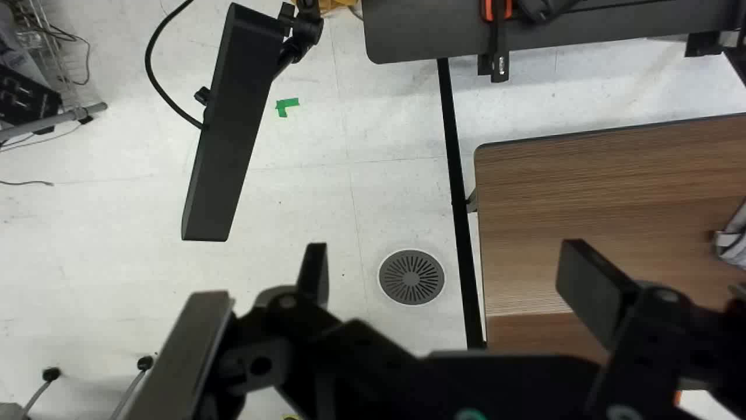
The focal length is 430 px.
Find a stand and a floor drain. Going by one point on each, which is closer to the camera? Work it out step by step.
Stand: pixel (232, 123), depth ≈ 28.9 cm
Floor drain: pixel (411, 276), depth ≈ 163.2 cm
Comparison: 28.9 < 163.2
Answer: stand
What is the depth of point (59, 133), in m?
1.511
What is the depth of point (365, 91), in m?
1.345
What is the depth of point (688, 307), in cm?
11.4
